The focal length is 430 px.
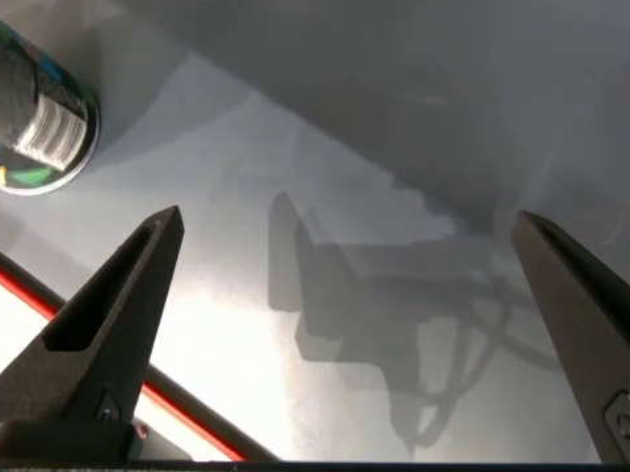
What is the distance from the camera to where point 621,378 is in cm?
7.8

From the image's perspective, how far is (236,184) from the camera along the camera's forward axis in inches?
9.13

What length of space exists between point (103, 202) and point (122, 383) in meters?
0.17

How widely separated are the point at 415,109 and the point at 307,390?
160 millimetres

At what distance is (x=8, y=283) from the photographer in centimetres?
22.4

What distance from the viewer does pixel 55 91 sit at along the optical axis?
0.635 feet

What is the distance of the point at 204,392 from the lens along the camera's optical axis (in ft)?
0.71

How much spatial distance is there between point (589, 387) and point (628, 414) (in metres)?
0.01

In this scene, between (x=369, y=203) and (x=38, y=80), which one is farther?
(x=369, y=203)

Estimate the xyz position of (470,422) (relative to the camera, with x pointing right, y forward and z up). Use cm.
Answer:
(7.8, 21.2, -9.4)

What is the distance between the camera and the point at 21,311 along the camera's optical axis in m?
0.23

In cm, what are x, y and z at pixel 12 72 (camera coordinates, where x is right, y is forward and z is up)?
(-11.6, 16.4, 6.3)

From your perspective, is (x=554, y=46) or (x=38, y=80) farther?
(x=554, y=46)

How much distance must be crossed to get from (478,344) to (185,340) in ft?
0.49

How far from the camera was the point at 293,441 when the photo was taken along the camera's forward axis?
21.1 cm

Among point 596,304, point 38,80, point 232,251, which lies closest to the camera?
point 596,304

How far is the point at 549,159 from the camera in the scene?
0.755 ft

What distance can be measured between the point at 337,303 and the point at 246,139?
0.10m

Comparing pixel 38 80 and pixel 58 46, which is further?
pixel 58 46

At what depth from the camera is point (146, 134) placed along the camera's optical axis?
9.38 inches

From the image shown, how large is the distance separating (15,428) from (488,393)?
0.21 m

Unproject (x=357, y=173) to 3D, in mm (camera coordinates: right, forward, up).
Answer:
(23, 231, 34)

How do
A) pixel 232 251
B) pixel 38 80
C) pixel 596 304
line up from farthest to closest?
pixel 232 251, pixel 38 80, pixel 596 304
